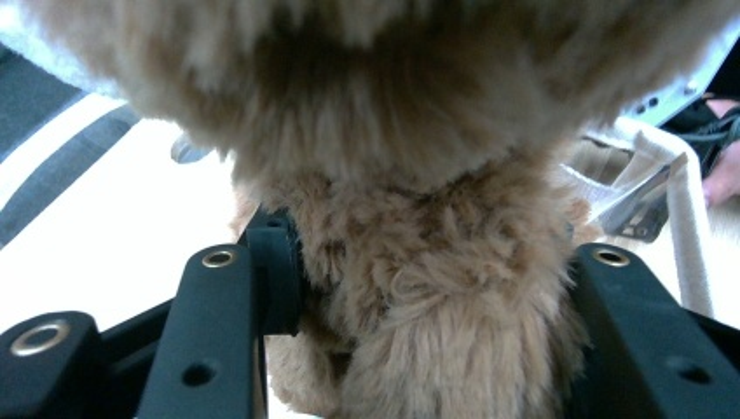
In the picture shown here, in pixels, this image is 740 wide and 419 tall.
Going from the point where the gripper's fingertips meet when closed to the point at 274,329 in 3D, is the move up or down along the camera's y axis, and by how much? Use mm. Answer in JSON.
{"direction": "down", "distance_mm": 31}

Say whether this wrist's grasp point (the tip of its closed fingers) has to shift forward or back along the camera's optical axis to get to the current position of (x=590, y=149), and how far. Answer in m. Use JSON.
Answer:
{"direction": "forward", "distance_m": 0.201}

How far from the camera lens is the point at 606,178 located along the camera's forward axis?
29.9cm

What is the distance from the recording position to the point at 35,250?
364 mm

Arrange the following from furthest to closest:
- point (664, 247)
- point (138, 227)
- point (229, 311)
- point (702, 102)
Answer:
1. point (138, 227)
2. point (664, 247)
3. point (702, 102)
4. point (229, 311)

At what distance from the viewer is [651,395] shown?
47 mm

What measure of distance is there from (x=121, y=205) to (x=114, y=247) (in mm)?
47

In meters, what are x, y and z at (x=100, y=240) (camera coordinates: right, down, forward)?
(-0.261, 0.029, 0.363)

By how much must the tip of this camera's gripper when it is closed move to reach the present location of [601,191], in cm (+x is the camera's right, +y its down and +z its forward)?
(16.6, -0.9, 17.1)

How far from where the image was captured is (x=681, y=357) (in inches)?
2.06

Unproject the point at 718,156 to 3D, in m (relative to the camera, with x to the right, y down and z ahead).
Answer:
(0.221, -0.034, 0.239)

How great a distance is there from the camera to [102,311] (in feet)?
1.07

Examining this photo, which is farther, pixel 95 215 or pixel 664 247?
pixel 95 215

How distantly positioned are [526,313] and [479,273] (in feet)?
0.03

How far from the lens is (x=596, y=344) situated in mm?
63

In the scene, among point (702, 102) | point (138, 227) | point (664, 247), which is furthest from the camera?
point (138, 227)

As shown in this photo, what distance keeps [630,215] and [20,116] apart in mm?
1964

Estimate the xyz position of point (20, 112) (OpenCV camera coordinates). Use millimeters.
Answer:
(-1351, -375, 1451)

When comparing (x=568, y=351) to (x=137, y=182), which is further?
(x=137, y=182)

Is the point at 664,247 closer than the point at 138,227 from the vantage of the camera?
Yes

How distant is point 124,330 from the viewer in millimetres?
67

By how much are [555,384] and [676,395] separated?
0.02 metres

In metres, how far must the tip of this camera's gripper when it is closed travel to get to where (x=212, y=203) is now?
0.31

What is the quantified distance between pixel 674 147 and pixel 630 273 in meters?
0.24

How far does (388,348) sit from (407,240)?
0.064 feet

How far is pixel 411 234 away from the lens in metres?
0.07

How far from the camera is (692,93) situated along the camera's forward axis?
0.700 feet
